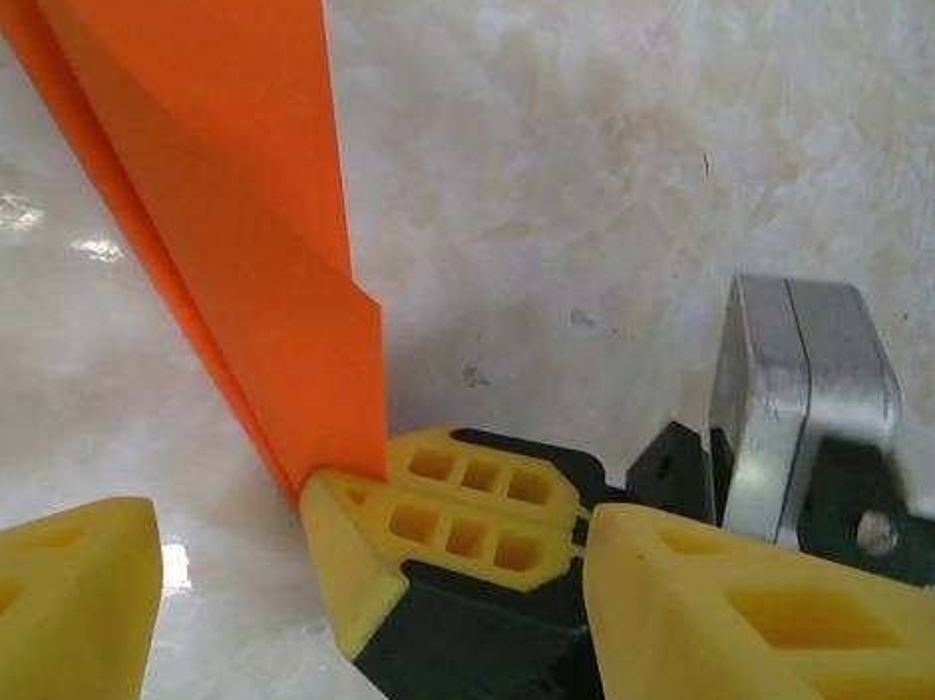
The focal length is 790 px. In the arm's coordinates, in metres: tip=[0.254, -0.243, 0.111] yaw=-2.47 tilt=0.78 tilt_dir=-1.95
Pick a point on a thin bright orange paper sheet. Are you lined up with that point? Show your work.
Thin bright orange paper sheet: at (189, 92)
Going straight down, the gripper lands at: (79, 376)
Offset right in the image ~ 0.022 m
Offset up in the image ~ 0.061 m
Image right, in the arm's axes = (cos(yaw), sin(yaw)) = (cos(-2.47), sin(-2.47)) = (-0.783, -0.622)
Image up, in the arm's axes = (-sin(yaw), cos(yaw)) = (0.622, -0.783)
Move = offset right * image right + offset up * image up = 0.022 * (-0.783, -0.622) + 0.061 * (0.622, -0.783) = (0.021, -0.061) m
New position = tip + move = (0.254, -0.243) + (0.021, -0.061) = (0.275, -0.304) m
Distance to move = sqrt(0.021**2 + (-0.061)**2) = 0.065 m
Lined up (within 0.02 m)? 0.065 >= 0.02, so no
